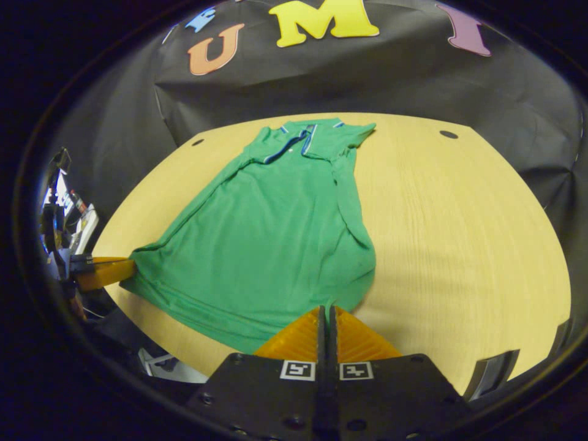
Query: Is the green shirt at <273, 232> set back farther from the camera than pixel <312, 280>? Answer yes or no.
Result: Yes.
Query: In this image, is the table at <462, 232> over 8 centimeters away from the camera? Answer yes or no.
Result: Yes.
